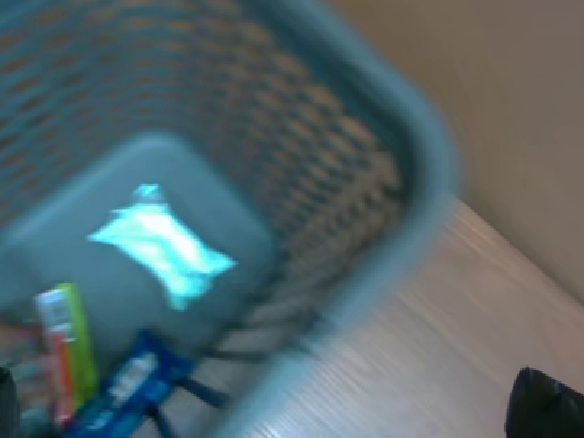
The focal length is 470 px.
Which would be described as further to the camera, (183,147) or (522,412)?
(183,147)

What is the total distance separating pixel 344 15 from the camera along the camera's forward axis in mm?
590

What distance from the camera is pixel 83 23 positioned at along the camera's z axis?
13.51 inches

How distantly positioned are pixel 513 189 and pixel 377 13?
26.8 centimetres

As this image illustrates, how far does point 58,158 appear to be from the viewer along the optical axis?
438 mm

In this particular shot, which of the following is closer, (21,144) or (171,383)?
(21,144)

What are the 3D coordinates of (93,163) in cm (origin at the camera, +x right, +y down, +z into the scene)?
(-21.1, -5.9, 48.6)

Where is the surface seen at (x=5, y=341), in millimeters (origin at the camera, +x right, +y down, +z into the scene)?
(-255, 109, 396)

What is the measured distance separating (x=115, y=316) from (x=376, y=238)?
28.8 cm

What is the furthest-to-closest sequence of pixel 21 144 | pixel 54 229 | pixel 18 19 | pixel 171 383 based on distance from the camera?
1. pixel 54 229
2. pixel 171 383
3. pixel 21 144
4. pixel 18 19

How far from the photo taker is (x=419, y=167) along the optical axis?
29.7cm

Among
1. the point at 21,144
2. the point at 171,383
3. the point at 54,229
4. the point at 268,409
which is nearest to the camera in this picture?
the point at 268,409

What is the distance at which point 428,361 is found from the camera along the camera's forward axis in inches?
21.90

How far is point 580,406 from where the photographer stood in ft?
0.24

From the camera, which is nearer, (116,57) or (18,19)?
(18,19)

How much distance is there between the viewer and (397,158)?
315mm

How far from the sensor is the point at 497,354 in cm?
58.2

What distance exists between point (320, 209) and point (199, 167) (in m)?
0.18

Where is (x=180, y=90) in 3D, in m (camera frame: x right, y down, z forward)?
(-0.111, -0.126, 0.459)

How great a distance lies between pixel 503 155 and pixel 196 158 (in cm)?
36.1

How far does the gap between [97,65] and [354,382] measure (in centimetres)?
41.2

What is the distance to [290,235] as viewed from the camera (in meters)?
0.48

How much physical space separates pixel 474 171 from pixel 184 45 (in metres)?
0.40
